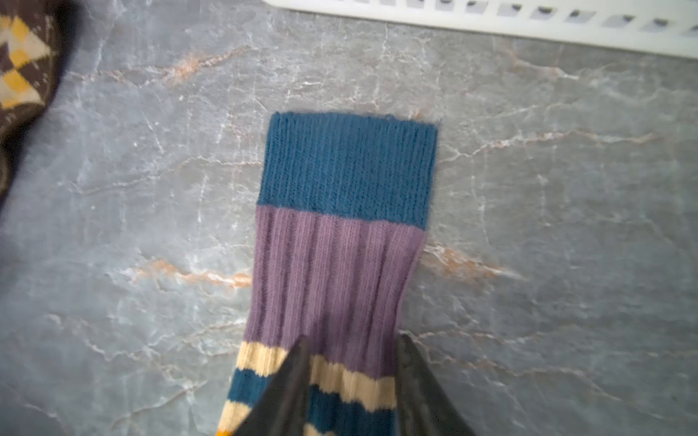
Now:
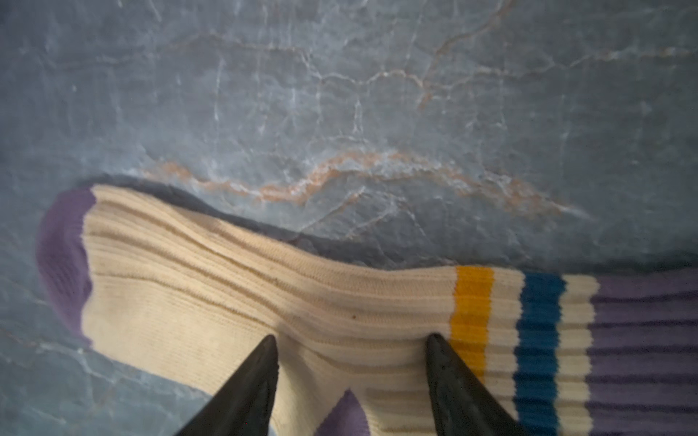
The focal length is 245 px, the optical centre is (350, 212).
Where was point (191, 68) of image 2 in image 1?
[182, 184]
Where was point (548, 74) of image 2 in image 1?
[457, 161]
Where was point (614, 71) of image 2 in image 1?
[509, 154]
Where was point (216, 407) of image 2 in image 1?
on the gripper
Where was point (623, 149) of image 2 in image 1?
[534, 214]
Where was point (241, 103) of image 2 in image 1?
[219, 207]
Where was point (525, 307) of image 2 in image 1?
moved
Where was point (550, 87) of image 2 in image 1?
[461, 171]
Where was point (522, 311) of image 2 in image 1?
moved
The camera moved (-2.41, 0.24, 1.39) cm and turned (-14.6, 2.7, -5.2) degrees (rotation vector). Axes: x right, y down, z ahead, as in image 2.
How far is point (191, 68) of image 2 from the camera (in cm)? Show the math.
Same point in image 1: (182, 184)
Lens distortion: small, but non-square pixels can throw off triangulation
Depth by eye ≈ 9.7 cm
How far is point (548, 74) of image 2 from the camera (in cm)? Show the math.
Same point in image 1: (457, 161)
Lens distortion: small, but non-square pixels can throw off triangulation
Depth by eye ≈ 8.2 cm
